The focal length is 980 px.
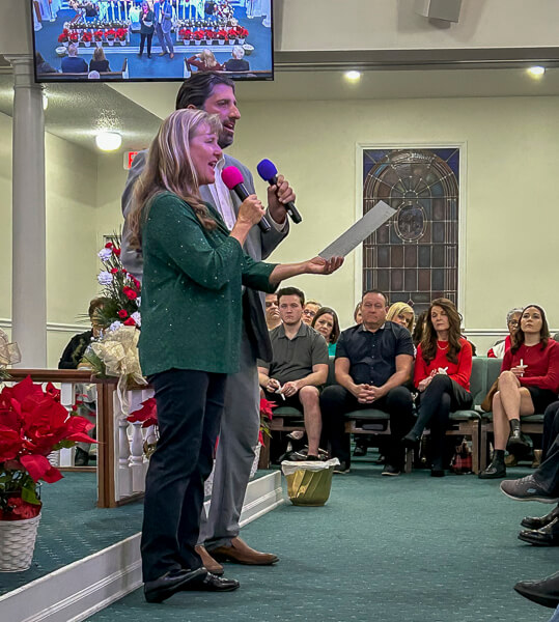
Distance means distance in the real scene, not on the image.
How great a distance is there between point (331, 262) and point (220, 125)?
49cm

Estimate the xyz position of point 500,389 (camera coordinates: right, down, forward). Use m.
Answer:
(1.36, 0.48, 6.04)

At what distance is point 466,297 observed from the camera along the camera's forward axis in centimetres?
1067

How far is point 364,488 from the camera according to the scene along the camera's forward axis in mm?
5340

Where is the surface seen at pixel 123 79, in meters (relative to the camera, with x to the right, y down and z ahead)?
(-0.98, -1.47, 6.18)

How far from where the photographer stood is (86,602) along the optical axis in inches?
99.0

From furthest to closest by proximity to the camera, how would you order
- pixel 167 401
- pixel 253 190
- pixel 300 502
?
pixel 300 502, pixel 253 190, pixel 167 401

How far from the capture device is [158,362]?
251 cm

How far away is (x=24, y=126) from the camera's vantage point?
6.68 meters

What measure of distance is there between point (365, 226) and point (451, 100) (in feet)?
27.9

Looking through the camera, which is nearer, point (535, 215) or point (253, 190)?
point (253, 190)

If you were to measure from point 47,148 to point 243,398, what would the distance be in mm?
7386

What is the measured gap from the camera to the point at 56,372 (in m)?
4.65

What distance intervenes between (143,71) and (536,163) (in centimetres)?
570

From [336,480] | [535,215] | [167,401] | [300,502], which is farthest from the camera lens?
[535,215]

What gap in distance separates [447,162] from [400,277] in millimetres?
1353

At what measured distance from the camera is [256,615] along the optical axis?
247 cm

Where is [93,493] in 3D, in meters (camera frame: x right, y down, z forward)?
(-0.87, 0.86, 4.60)

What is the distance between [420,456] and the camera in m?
6.52

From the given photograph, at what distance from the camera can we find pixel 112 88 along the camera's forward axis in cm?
843

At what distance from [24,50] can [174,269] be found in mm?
4569

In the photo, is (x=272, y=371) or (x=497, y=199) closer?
(x=272, y=371)

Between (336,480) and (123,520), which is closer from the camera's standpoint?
(123,520)
